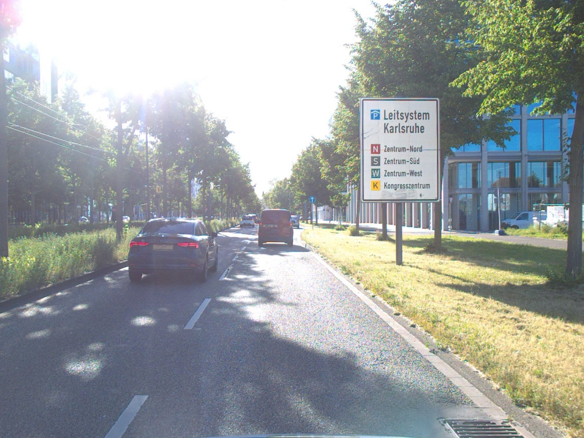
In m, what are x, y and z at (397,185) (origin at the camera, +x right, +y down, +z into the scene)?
(3.16, -0.95, 17.76)

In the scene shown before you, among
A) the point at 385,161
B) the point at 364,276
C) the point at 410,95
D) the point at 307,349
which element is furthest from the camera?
the point at 410,95

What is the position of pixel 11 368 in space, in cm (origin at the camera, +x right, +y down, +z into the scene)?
(-288, 146, 601)

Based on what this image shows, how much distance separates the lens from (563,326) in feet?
27.2

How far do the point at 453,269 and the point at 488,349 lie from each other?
9873mm

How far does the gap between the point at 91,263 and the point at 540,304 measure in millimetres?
10230

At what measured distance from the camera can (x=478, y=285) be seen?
44.1ft

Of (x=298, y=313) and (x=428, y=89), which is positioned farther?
(x=428, y=89)

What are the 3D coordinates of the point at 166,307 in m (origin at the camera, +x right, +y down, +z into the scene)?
(-2.14, 1.45, 10.05)

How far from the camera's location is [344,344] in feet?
24.4

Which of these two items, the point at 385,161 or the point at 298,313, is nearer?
the point at 298,313

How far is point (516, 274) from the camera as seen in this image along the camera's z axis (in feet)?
52.6

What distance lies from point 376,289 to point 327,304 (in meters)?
1.71

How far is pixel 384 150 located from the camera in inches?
698

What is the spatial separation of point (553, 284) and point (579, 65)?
14.3ft

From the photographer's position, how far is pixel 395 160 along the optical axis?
1777 cm

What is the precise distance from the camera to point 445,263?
18326mm

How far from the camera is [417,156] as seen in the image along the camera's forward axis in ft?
58.4

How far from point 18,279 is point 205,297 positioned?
3.34 m

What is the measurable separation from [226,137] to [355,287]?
100 feet

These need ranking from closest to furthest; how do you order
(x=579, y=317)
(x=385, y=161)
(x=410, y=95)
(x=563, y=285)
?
1. (x=579, y=317)
2. (x=563, y=285)
3. (x=385, y=161)
4. (x=410, y=95)

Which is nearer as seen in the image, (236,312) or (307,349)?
(307,349)

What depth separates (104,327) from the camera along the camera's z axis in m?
8.13
